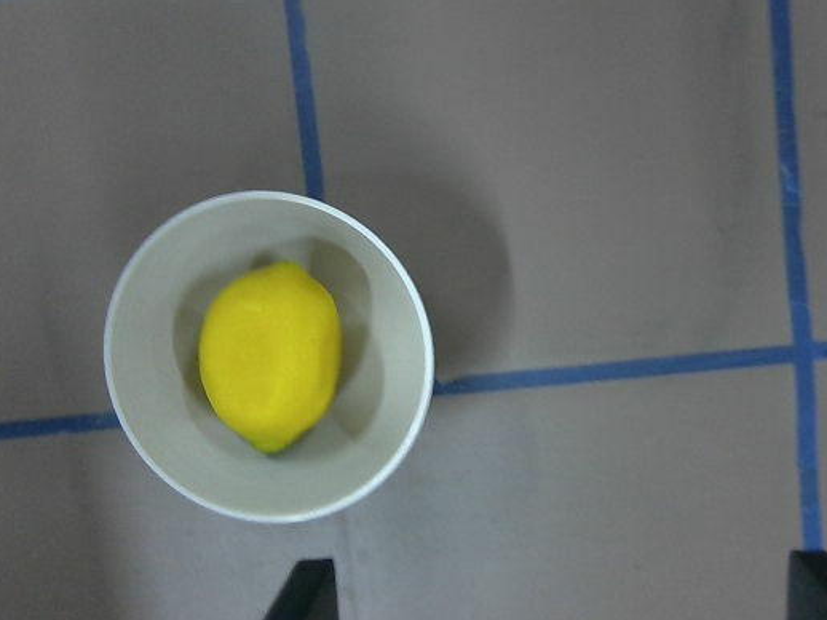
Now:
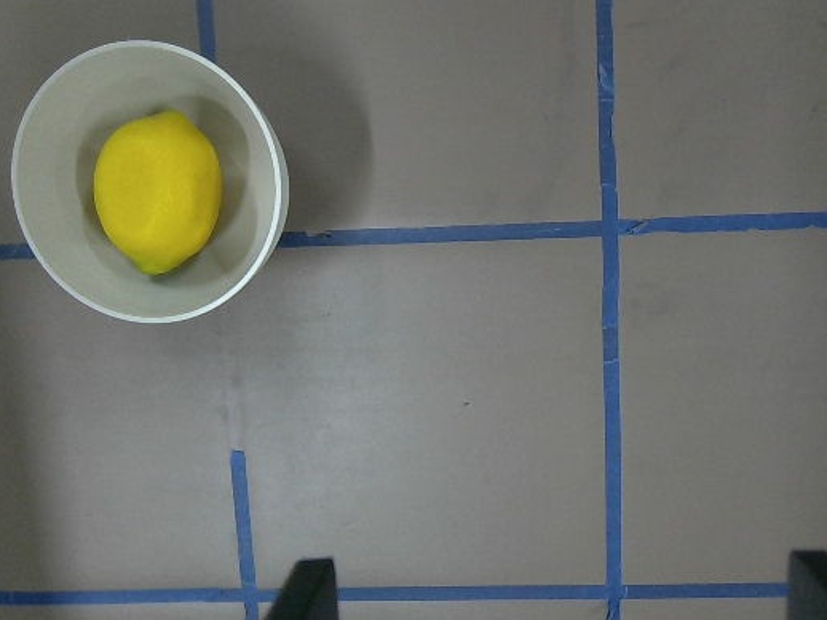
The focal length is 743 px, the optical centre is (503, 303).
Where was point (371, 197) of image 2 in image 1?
[513, 334]
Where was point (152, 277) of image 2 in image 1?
[269, 454]
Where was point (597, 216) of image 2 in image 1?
[787, 340]
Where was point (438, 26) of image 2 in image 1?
[584, 131]
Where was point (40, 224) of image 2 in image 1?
[138, 408]
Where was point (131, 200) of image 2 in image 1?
[246, 374]
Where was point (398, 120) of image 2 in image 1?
[541, 244]
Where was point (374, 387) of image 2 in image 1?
[527, 554]
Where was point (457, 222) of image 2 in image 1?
[617, 358]
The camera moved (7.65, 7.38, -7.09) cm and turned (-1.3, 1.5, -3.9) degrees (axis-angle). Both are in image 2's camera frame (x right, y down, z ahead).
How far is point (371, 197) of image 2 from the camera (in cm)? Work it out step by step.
In image 1: (513, 334)
Lens distortion: small
Without the rotation = (513, 334) rotated by (1.3, -1.5, 3.9) degrees = (492, 317)
Parallax in x = 492 - 371 = 121 px
Pixels from centre = 492 - 503 = -11 px
Depth = (focal length * move right - pixels from centre * move ahead) / parallax = (743 * 7.65 - (-11) * (-7.09)) / 121 = (5683.95 - 77.99) / 121 = 5605.96 / 121 = 46.3 cm
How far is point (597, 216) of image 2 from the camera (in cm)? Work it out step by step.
In image 1: (787, 340)
Lens distortion: small
Without the rotation = (787, 340) rotated by (1.3, -1.5, 3.9) degrees = (762, 341)
Parallax in x = 762 - 597 = 165 px
Pixels from centre = 762 - 503 = 259 px
Depth = (focal length * move right - pixels from centre * move ahead) / parallax = (743 * 7.65 - 259 * (-7.09)) / 165 = (5683.95 - (-1836.31)) / 165 = 7520.26 / 165 = 45.6 cm
